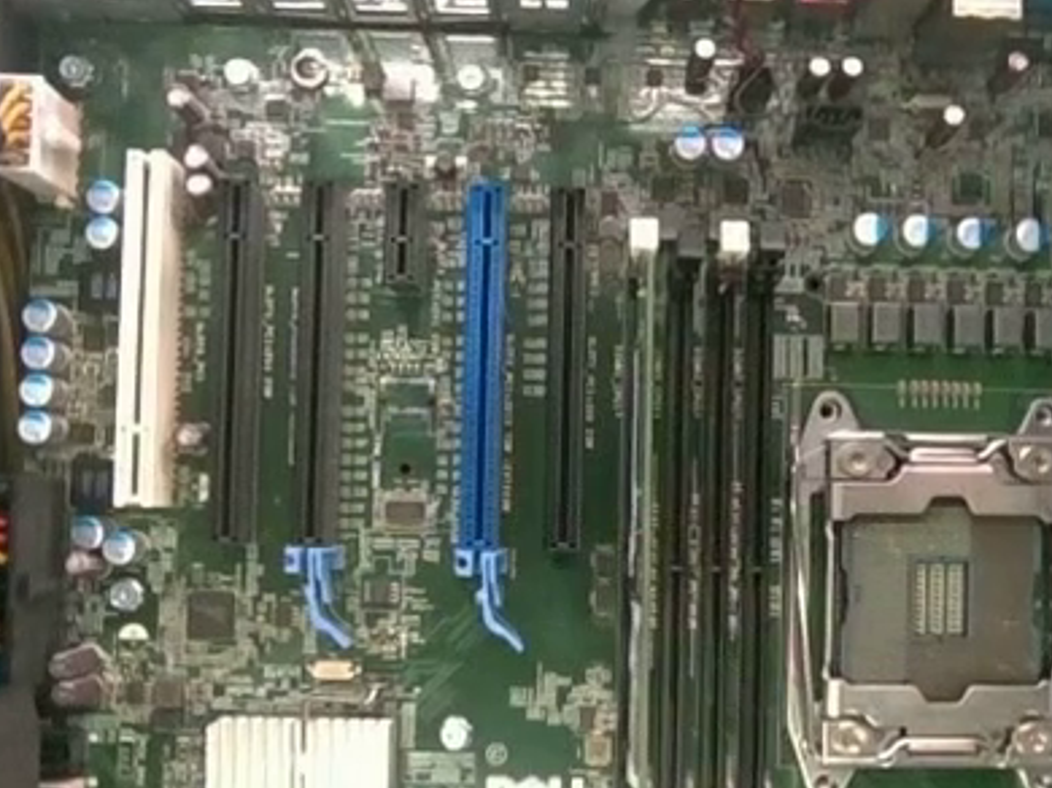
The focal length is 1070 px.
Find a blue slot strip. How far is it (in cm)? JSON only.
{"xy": [478, 557], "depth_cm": 25.6}
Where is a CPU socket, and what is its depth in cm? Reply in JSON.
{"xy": [945, 649], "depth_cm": 26.7}
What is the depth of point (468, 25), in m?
0.269
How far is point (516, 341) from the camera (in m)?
0.269
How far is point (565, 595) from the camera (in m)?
0.267
